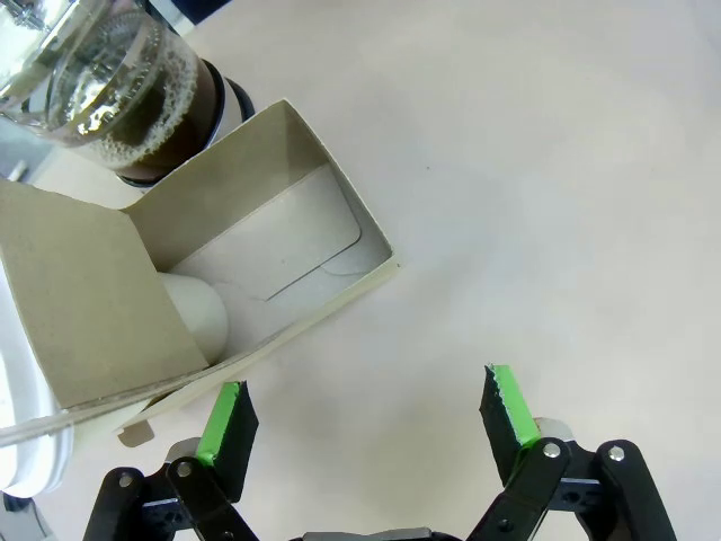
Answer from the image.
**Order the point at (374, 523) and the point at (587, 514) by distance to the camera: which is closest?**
point at (587, 514)

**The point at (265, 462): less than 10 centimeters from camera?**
Nope

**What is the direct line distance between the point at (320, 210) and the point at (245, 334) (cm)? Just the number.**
9.3

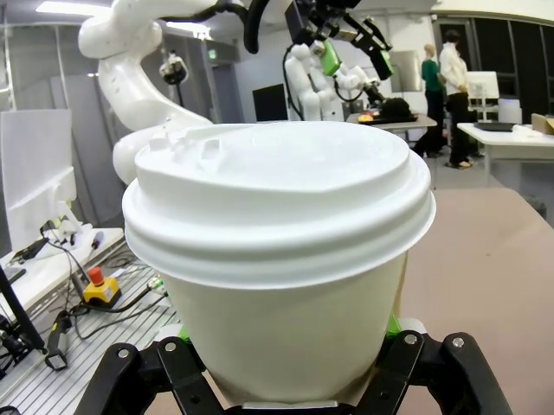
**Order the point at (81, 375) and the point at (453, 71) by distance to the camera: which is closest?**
point at (81, 375)

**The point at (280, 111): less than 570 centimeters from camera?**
Yep

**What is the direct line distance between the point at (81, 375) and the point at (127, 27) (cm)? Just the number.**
74.4

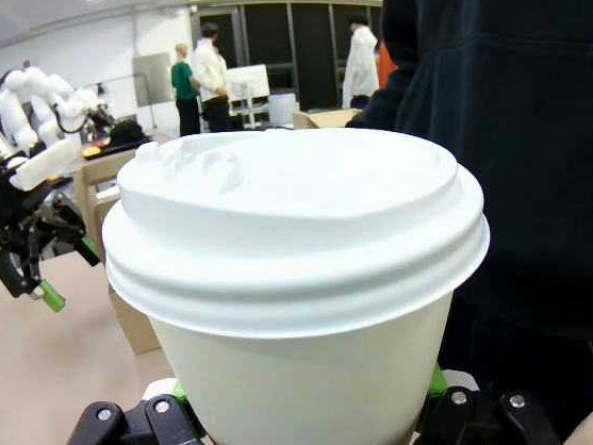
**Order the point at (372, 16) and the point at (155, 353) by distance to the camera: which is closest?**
point at (155, 353)

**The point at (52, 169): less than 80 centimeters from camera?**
Yep

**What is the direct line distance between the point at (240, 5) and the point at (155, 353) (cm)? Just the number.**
650.7

